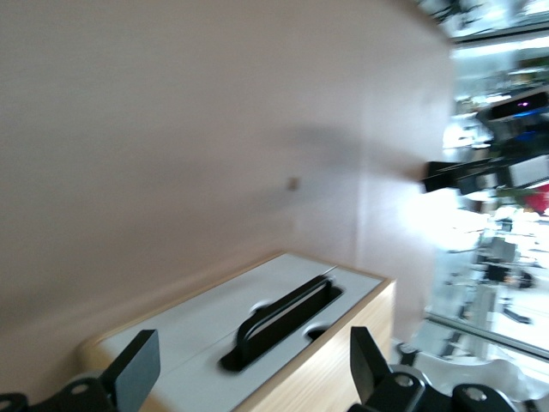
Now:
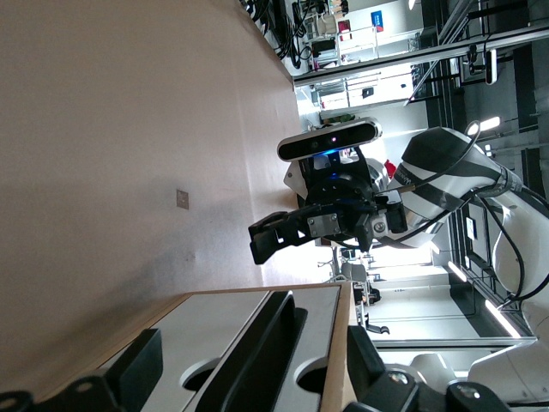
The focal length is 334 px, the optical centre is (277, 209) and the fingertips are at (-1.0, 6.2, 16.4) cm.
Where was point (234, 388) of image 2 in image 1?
[262, 321]
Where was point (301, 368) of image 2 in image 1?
[313, 325]
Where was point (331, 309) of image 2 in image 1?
[360, 296]
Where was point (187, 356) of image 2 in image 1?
[258, 295]
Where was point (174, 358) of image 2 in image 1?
[253, 293]
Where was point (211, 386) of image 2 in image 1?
[253, 316]
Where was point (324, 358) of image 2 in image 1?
[330, 324]
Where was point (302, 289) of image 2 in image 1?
[354, 274]
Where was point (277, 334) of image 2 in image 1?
[319, 298]
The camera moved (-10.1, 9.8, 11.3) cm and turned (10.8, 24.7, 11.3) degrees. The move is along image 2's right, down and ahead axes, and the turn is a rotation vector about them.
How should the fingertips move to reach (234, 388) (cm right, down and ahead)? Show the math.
Same point in image 1: (262, 321)
Lens distortion: small
With the camera's turn undone = (262, 321) rotated by (-10.8, -24.7, -11.3) degrees = (132, 432)
Shift in x = 132 - 234 = -102 px
Pixels from centre = 132 - 277 = -145 px
Depth = (focal length · move right - pixels from centre · move ahead) / shift = (334 · (-10.1) - (-145) · 11.3) / (-102) = (-3373.4 - (-1638.5)) / (-102) = -1734.9 / (-102) = 17.0 cm
Right of the camera = (x - centre x) · depth / focal length = (234 - 277) · 17.0 / 334 = -2.2 cm
Down from the camera = (y - centre y) · depth / focal length = (388 - 209) · 17.0 / 334 = 9.1 cm
From the fingertips = (right, down, depth) - fingertips = (-2.2, 9.1, 17.0) - (-1.0, 6.2, 16.4) = (-1.2, 2.9, 0.6) cm
Between the fingers? no
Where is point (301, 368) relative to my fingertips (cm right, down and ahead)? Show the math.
Same point in image 1: (313, 325)
Lens distortion: small
With the camera's turn undone = (313, 325) rotated by (-10.8, -24.7, -11.3) degrees = (195, 412)
Shift in x = 195 - 301 = -106 px
Pixels from centre = 195 - 277 = -82 px
Depth = (focal length · move right - pixels from centre · move ahead) / shift = (334 · (-10.1) - (-82) · 11.3) / (-106) = (-3373.4 - (-926.6)) / (-106) = -2446.8 / (-106) = 23.1 cm
Right of the camera = (x - centre x) · depth / focal length = (301 - 277) · 23.1 / 334 = 1.7 cm
Down from the camera = (y - centre y) · depth / focal length = (368 - 209) · 23.1 / 334 = 11.0 cm
From the fingertips = (right, down, depth) - fingertips = (1.7, 11.0, 23.1) - (-1.0, 6.2, 16.4) = (2.7, 4.8, 6.7) cm
Between the fingers? no
